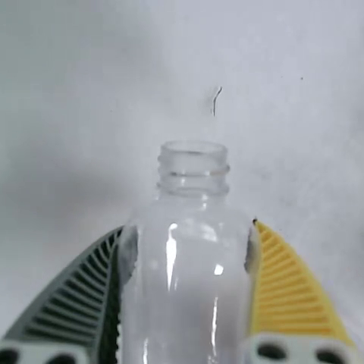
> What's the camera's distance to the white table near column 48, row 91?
18.4 centimetres
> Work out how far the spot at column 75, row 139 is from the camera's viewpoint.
19.0 centimetres
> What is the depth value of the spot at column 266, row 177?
19.5 centimetres
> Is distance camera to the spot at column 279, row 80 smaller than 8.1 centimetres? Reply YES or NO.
NO
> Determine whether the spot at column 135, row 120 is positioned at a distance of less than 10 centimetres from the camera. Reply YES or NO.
NO
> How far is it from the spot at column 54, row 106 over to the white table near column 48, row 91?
0.8 centimetres
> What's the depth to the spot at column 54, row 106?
18.6 centimetres
